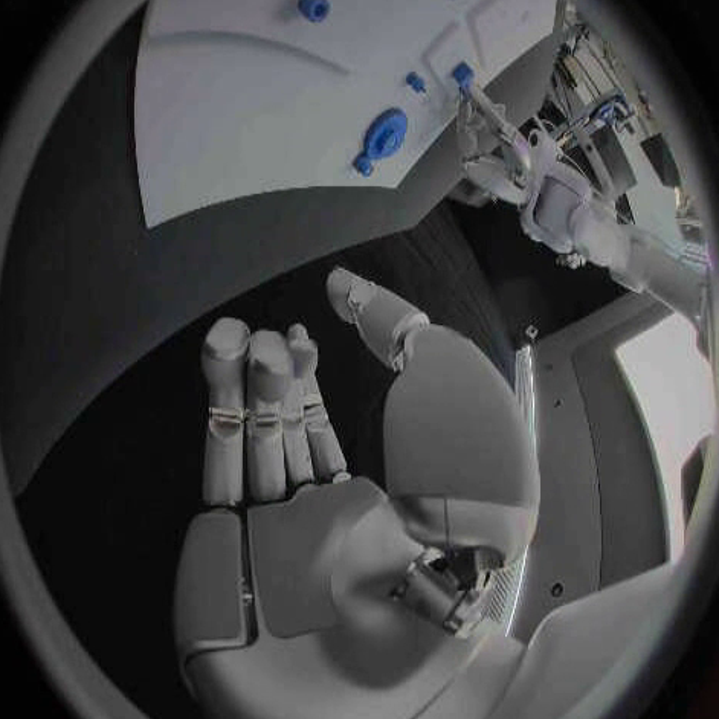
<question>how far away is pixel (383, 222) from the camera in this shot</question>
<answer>Approx. 50.7 centimetres</answer>
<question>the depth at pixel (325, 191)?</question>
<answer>Approx. 24.5 centimetres</answer>
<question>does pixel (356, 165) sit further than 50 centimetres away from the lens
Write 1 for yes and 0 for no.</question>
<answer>0</answer>
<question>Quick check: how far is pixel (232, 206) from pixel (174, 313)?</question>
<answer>Approx. 14.1 centimetres</answer>
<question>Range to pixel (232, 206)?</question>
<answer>Approx. 15.7 centimetres</answer>
